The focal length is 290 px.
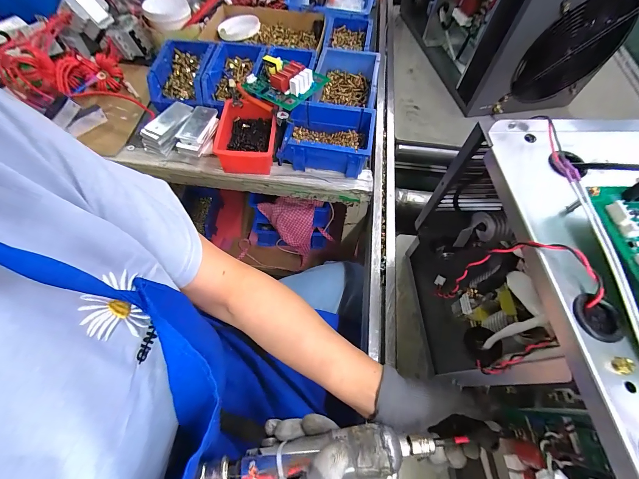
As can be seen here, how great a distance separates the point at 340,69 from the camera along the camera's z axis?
1.988 ft

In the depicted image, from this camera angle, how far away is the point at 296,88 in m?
0.496

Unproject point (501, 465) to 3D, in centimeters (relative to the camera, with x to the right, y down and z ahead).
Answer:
(19.7, 24.5, 30.8)

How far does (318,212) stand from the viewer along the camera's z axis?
70.5 cm

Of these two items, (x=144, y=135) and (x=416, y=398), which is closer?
(x=416, y=398)

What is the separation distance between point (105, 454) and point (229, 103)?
540 millimetres

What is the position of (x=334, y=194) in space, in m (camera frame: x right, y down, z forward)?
(0.028, -0.082, 0.515)

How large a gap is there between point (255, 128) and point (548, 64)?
1.921ft

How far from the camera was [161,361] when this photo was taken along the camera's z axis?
0.776 feet

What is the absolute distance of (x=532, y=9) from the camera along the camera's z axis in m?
0.470

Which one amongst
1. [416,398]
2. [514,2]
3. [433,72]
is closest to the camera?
[416,398]

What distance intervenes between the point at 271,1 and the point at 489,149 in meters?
0.899

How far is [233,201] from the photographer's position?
89.4 centimetres

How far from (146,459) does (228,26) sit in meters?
0.861

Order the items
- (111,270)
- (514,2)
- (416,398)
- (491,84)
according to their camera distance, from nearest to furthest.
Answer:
(111,270)
(416,398)
(514,2)
(491,84)

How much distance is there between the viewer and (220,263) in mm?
310

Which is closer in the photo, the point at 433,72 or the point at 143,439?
the point at 143,439

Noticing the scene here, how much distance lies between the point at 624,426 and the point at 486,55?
66.4 cm

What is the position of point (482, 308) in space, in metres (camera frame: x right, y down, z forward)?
(0.221, 0.093, 0.386)

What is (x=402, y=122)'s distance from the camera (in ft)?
2.110

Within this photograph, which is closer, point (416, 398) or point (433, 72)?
point (416, 398)

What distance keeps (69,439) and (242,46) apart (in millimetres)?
688

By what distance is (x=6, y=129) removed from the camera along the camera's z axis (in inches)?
6.35
